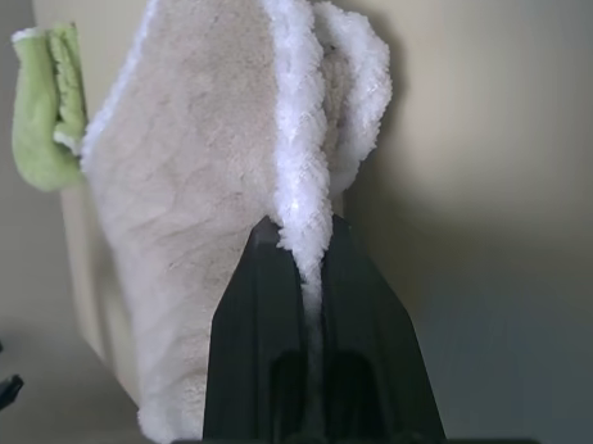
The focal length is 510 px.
**I'm trying to figure out if the spot at column 293, row 389 or the spot at column 451, row 238 is closer to the camera. Which?**
spot at column 293, row 389

**Which is further off, the spot at column 304, row 247 or the spot at column 505, row 262?**
spot at column 505, row 262

**Please report the distance between the lens and the spot at column 59, row 89. In cm, please. Leave out the unit.**
48.4

**i need the depth for the spot at column 434, row 172
In cm, please. Leave out the unit.**
15.0

